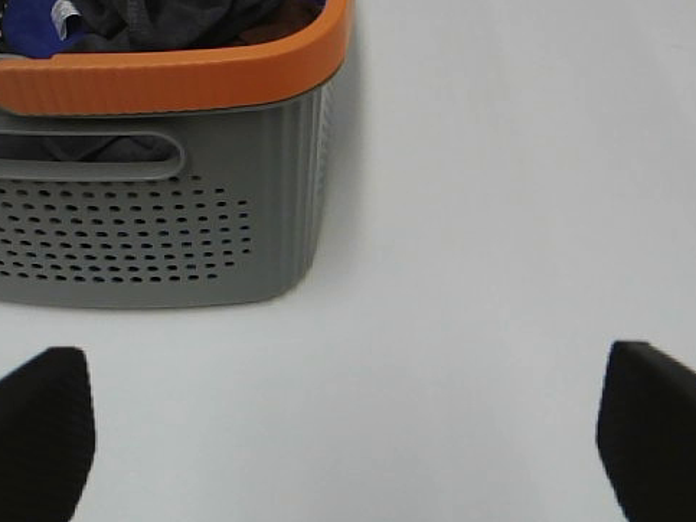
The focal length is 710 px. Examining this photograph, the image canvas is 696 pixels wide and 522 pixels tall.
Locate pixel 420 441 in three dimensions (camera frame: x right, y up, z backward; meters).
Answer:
(0.038, -0.094, -0.382)

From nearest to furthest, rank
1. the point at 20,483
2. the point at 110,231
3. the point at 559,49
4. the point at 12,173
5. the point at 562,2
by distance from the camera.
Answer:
the point at 20,483
the point at 12,173
the point at 110,231
the point at 559,49
the point at 562,2

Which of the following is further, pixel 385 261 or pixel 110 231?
pixel 385 261

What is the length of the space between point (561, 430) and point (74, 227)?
275mm

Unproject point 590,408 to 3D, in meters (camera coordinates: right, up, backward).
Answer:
(0.132, -0.080, -0.399)

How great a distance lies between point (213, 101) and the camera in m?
0.29

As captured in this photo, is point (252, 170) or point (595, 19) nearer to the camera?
point (252, 170)

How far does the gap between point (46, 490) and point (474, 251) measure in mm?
382

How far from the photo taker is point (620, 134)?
544mm

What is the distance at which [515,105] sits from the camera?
0.56 m

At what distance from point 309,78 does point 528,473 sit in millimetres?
228

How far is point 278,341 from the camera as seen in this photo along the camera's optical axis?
417 millimetres

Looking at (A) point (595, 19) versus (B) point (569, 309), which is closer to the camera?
(B) point (569, 309)

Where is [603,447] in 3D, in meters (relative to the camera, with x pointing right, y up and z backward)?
(0.043, -0.032, -0.125)

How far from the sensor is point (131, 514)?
0.35 meters

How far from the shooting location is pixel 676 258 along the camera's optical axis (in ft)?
1.54

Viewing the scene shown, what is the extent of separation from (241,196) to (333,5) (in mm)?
102

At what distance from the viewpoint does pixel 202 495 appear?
14.22 inches

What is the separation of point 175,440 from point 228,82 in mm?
194

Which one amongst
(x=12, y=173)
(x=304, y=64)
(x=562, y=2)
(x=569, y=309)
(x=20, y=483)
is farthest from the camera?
(x=562, y=2)

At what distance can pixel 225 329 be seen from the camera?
16.55 inches

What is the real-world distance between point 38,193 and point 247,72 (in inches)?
5.00

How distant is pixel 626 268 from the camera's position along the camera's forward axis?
461mm
